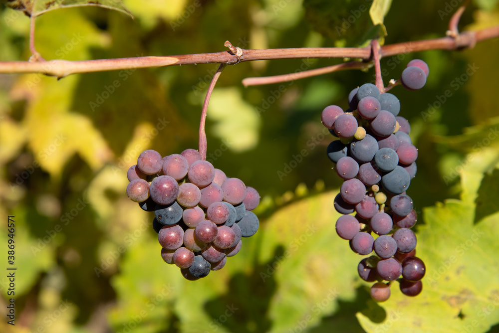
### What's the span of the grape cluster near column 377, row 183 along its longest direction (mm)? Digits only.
103

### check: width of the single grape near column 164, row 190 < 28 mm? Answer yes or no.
yes

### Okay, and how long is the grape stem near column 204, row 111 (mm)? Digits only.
44

